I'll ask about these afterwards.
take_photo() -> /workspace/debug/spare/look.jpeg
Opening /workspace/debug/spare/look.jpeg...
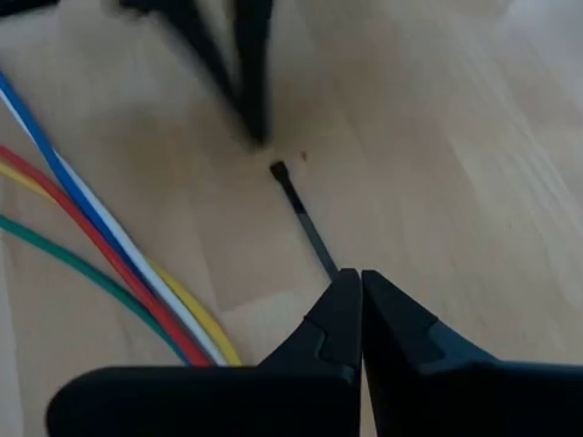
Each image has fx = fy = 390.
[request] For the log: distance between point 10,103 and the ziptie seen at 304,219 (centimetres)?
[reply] 17.1 centimetres
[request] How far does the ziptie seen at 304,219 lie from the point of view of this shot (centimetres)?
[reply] 19.0 centimetres
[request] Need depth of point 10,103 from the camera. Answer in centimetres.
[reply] 21.9 centimetres
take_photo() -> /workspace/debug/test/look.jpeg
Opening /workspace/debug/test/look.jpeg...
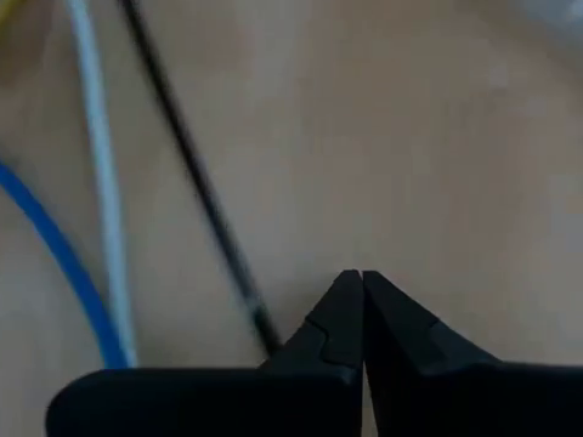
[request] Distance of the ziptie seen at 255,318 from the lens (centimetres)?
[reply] 11.2 centimetres
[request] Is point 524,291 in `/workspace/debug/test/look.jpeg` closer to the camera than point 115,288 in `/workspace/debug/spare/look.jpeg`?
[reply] Yes
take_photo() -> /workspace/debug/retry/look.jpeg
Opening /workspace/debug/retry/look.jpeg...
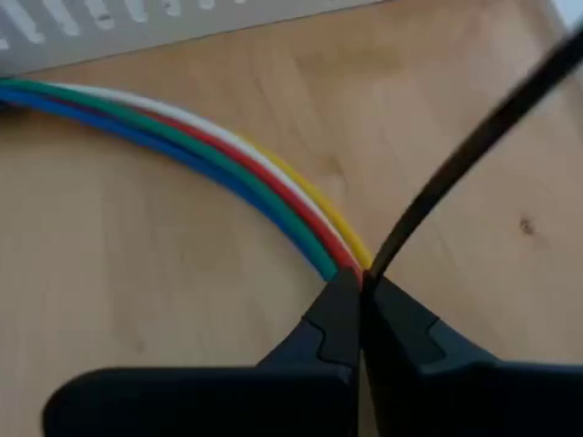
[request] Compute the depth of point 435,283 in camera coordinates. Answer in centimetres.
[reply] 11.6 centimetres
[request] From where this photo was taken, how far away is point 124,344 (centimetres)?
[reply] 11.6 centimetres
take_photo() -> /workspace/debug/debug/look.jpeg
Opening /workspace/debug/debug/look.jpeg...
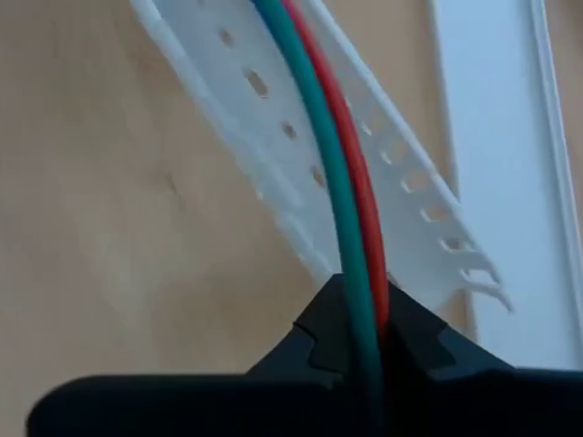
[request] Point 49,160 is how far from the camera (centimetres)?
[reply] 17.5 centimetres
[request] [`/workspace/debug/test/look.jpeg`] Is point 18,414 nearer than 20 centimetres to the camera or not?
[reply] Yes
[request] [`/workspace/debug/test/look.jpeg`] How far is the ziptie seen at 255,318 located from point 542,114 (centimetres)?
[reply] 11.2 centimetres
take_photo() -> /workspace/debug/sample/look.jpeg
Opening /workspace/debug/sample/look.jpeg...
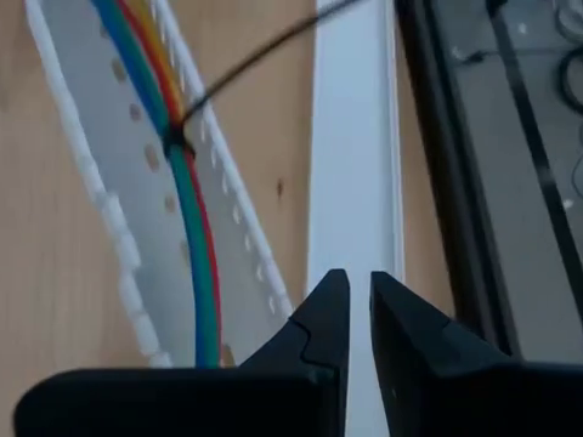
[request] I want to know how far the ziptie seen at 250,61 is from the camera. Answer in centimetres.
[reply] 22.9 centimetres
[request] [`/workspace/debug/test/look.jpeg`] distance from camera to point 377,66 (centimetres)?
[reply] 13.0 centimetres
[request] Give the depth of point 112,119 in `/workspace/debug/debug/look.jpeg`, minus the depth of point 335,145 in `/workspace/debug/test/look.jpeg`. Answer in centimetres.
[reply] 5.3 centimetres
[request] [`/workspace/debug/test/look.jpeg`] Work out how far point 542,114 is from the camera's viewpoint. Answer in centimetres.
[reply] 12.3 centimetres
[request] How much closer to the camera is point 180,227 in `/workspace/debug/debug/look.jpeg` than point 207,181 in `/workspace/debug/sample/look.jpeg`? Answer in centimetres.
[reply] 2.8 centimetres
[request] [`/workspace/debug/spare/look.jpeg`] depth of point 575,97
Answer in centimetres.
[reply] 20.3 centimetres
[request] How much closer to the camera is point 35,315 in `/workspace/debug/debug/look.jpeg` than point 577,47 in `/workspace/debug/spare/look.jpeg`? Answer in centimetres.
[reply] 4.4 centimetres
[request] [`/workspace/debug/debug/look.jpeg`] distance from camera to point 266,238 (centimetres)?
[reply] 17.2 centimetres
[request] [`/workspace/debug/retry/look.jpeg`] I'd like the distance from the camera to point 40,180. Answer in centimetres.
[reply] 14.0 centimetres
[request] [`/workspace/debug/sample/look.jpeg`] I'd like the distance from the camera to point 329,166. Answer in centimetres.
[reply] 21.8 centimetres
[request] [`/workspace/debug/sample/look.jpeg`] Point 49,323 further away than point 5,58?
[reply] No
